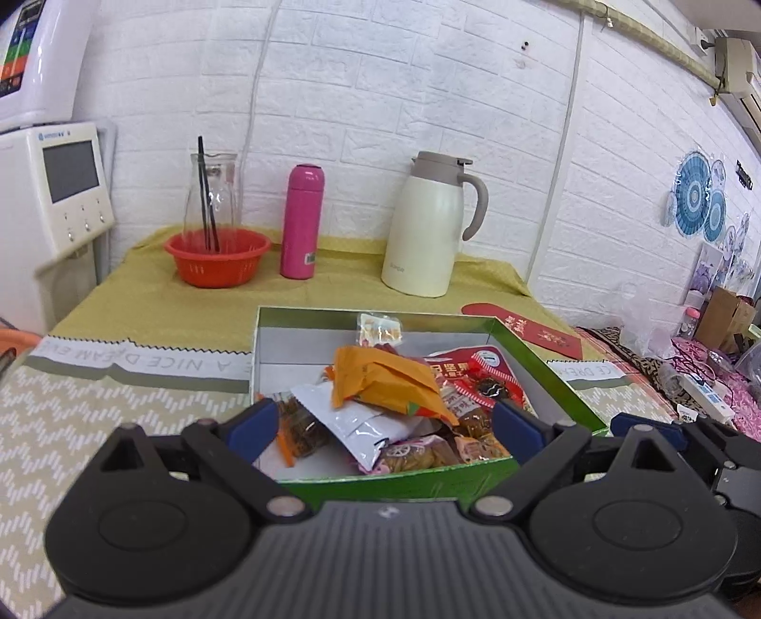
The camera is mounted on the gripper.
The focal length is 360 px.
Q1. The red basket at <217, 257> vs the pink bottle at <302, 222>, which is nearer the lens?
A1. the red basket

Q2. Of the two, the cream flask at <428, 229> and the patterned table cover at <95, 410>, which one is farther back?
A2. the cream flask

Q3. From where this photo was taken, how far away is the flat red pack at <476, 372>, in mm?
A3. 330 mm

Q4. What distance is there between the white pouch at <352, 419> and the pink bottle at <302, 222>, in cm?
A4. 42.3 cm

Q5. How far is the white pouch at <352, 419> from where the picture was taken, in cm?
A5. 23.1 cm

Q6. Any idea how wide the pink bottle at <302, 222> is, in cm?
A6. 6.3 cm

